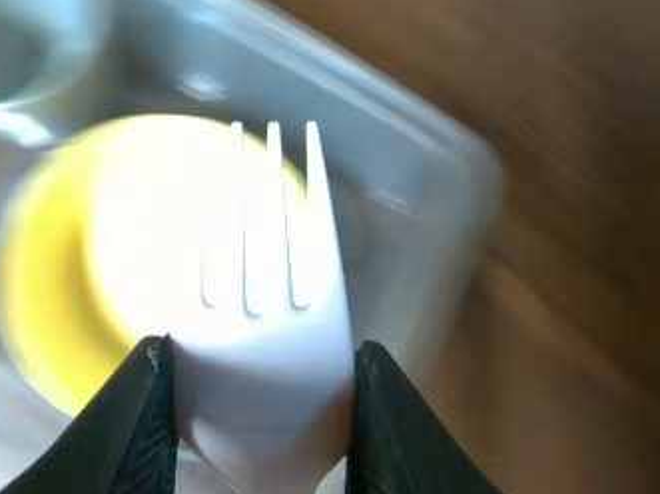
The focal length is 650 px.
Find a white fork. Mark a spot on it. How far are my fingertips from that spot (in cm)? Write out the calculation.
Where the fingertips would meet: pixel (256, 394), depth ≈ 9.5 cm
White fork: pixel (266, 345), depth ≈ 9.1 cm
Forward = object depth − fingertip depth = 9.1 − 9.5 = -0.4 cm
Right of the fingertips ≈ 0.1 cm
Down from the fingertips ≈ -0.8 cm
Distance = √(forward² + right² + down²) = √((-0.4)² + 0.1² + (-0.8)²) = 0.9 cm
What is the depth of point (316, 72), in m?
0.33
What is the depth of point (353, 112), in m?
0.32
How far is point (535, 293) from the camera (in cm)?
30.9
